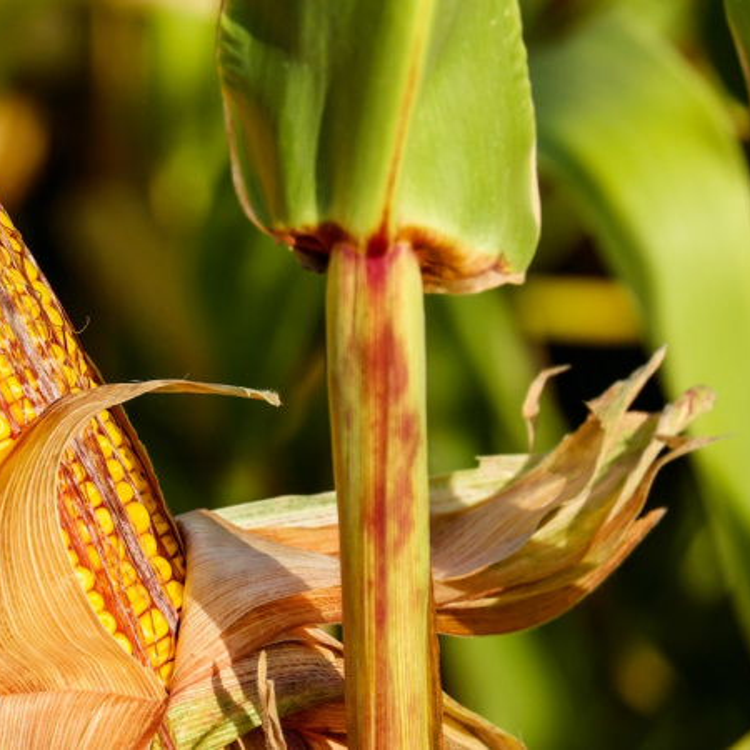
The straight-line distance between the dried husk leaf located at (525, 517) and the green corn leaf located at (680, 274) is 23 cm.
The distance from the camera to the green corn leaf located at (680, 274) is 68 cm.
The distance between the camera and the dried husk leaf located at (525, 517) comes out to 48 cm.
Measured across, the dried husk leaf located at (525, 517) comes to 4 cm.
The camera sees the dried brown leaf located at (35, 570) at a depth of 44 cm.
